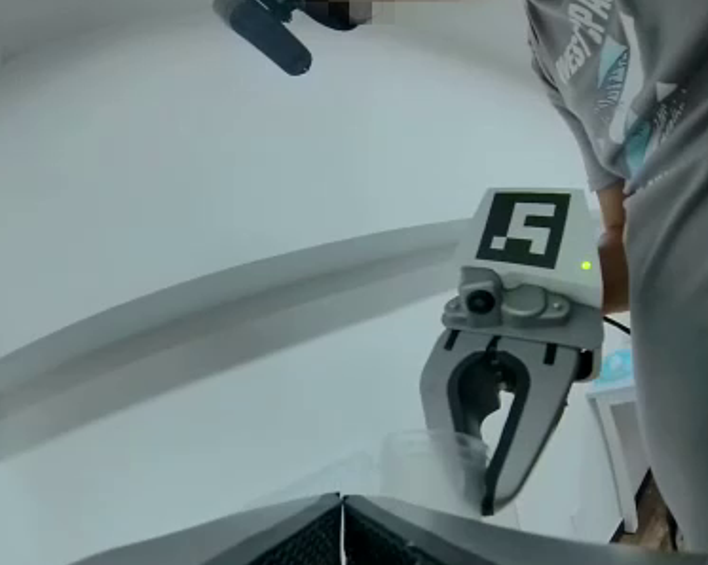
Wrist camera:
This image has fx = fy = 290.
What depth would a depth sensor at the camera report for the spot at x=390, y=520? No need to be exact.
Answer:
7 centimetres.
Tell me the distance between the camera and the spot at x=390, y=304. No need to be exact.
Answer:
77 centimetres.
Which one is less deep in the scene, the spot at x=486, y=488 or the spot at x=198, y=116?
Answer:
The spot at x=486, y=488.
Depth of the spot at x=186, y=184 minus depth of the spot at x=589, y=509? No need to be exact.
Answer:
-21 centimetres.
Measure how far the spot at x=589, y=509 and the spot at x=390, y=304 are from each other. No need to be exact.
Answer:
122 centimetres.
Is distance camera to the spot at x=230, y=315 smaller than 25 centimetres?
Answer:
No.
